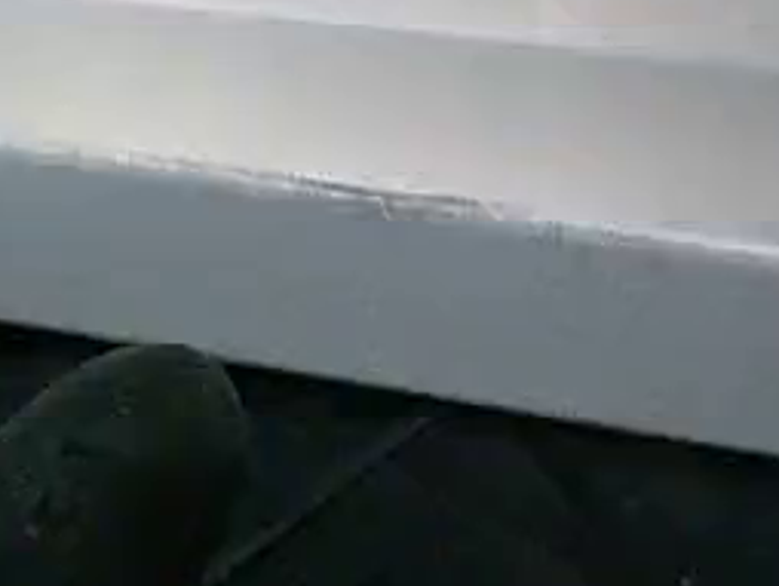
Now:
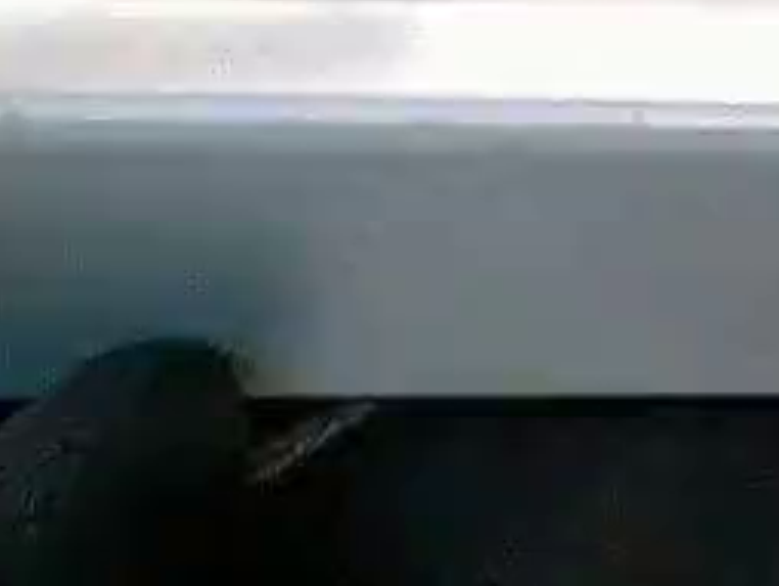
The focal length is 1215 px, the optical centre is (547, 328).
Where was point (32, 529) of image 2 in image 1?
on the gripper
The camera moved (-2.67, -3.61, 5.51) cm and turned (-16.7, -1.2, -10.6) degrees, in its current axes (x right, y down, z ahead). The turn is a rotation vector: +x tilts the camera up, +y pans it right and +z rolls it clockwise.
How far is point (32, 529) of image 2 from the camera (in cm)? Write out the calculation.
Match in image 1: it moves with the camera, so can't triangulate
Depth by eye ≈ 7.6 cm
